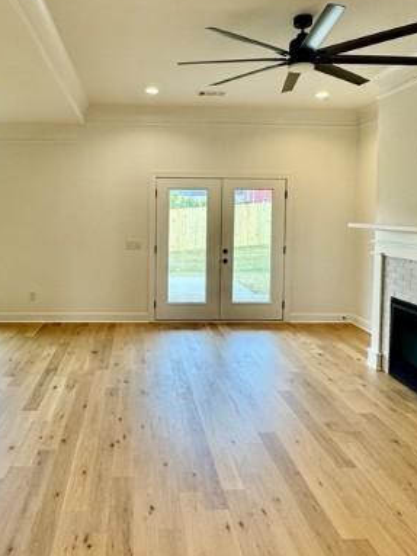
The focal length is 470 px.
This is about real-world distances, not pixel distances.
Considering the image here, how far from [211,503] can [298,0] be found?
3224 millimetres

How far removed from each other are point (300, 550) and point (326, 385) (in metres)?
2.39

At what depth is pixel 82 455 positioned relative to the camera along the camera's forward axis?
10.2ft

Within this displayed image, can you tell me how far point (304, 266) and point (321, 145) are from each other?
5.75ft

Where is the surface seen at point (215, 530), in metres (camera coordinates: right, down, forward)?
(0.01, 1.22, 2.48)

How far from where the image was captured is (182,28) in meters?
3.62

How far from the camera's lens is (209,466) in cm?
308

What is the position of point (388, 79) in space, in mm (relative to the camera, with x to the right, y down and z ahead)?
(1818, -2077, 4984)

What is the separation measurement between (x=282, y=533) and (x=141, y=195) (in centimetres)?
495

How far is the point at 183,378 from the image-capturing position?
184 inches

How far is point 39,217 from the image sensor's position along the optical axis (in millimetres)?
6464

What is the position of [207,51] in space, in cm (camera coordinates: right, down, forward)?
(-3, -209, 419)

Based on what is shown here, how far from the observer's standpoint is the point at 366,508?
2.77 meters

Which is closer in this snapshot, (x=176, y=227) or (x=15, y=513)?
(x=15, y=513)

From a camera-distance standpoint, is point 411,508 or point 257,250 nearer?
point 411,508

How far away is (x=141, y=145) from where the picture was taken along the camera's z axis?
6.52 m

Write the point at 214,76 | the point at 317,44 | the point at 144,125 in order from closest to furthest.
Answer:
1. the point at 317,44
2. the point at 214,76
3. the point at 144,125

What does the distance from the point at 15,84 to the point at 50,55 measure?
903mm

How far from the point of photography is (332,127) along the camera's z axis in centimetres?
691

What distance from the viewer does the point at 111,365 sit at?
195 inches

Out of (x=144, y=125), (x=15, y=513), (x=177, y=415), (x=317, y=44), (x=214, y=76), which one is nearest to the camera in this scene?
(x=15, y=513)

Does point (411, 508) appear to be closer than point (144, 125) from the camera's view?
Yes

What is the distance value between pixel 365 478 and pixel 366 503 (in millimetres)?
272
